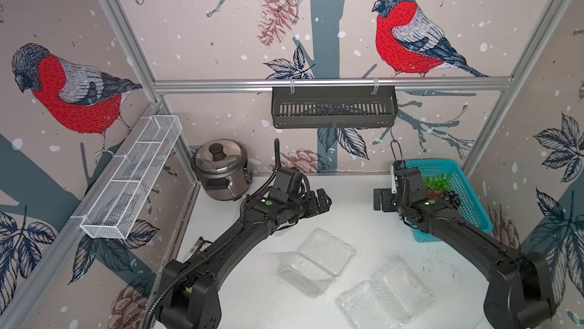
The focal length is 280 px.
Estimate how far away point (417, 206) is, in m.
0.652
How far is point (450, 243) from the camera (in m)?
0.592
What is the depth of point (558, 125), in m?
0.746
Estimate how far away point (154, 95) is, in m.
0.955
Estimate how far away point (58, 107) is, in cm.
63.1
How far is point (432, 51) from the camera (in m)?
0.897
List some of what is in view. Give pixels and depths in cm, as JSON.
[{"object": "white wire mesh shelf", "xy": [114, 215], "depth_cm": 71.0}, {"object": "black hanging wire basket", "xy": [301, 107], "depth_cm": 108.6}]
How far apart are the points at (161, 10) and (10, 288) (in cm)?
75.6
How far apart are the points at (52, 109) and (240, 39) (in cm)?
52.1
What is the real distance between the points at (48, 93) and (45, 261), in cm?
35.8
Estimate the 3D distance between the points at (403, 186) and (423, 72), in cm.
49.3
